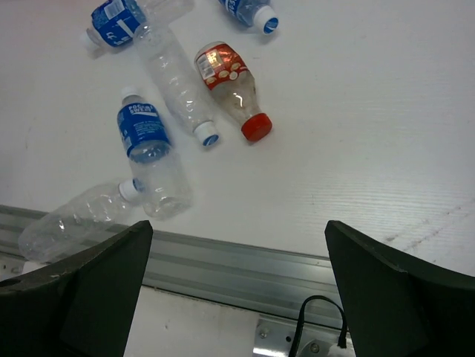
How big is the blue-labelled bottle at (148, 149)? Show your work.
Physical span ≈ 21.2 cm
Endpoints: (126, 87), (172, 215)
Span in pixels = √((172 − 126)² + (215 − 87)²) = 136 px
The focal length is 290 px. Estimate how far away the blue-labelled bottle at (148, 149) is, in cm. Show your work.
Depth = focal length × physical span / span in pixels = 290 × 21.2 / 136 = 45.2 cm
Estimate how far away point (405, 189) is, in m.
0.34
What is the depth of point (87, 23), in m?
0.57
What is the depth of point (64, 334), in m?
0.08
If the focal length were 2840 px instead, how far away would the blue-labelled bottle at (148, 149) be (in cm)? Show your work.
Depth = focal length × physical span / span in pixels = 2840 × 21.2 / 136 = 442.7 cm
